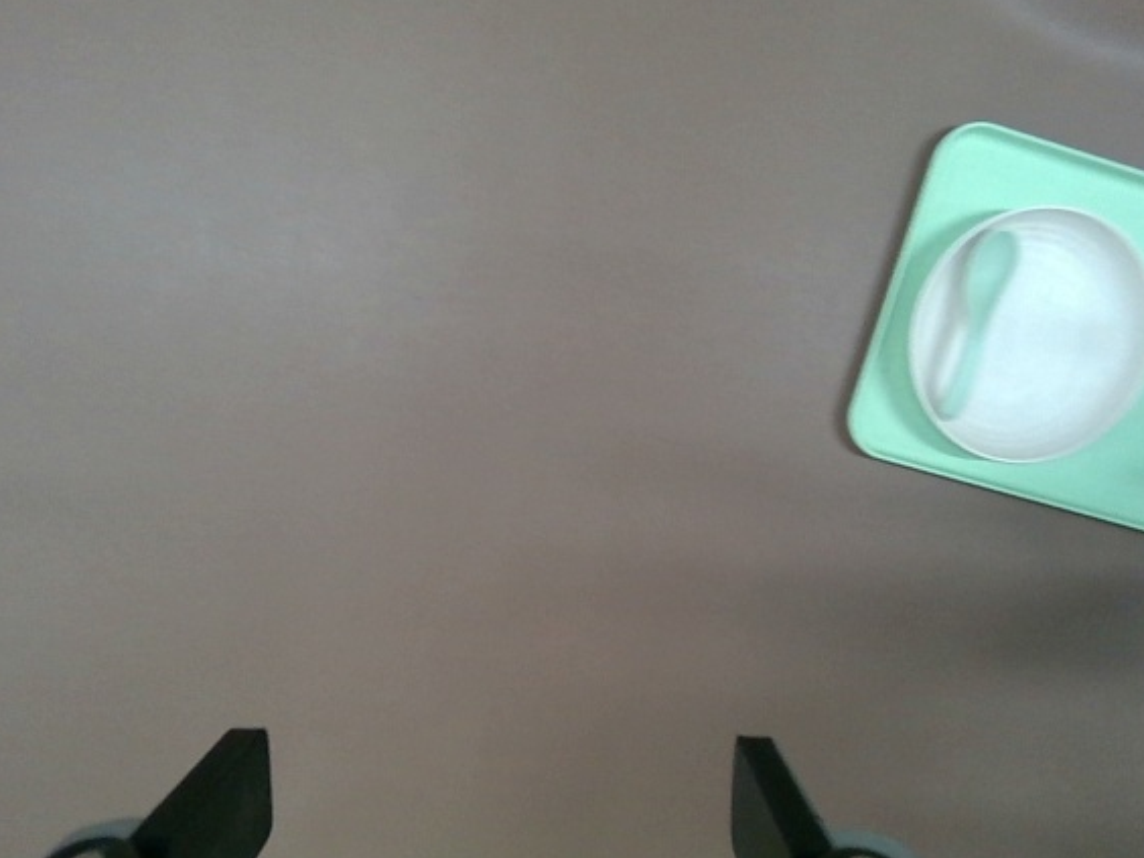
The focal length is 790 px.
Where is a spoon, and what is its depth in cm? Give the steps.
Location: (988, 266)
Edge pixels: (939, 413), (1003, 229)
Apparent size = sqrt((1003 - 939)^2 + (413 - 229)^2) = 195 px
Physical size: about 14.9 cm
Depth = focal length * physical size / apparent size = 790 * 14.9 / 195 = 60.4 cm
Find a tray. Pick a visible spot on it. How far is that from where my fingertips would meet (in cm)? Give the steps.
Where the fingertips would meet: pixel (502, 780), depth: about 16.4 cm
Tray: pixel (1128, 479), depth: about 64.5 cm
Ahead = object depth - fingertip depth = 64.5 - 16.4 = 48.1 cm
Right of the fingertips: about 48.8 cm
Down from the fingertips: about -6.5 cm
Total distance = sqrt(ahead^2 + right^2 + down^2) = sqrt(48.1^2 + 48.8^2 + (-6.5)^2) = 68.8 cm
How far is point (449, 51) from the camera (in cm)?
57.2
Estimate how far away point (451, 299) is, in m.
0.60
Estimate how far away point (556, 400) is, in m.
0.61
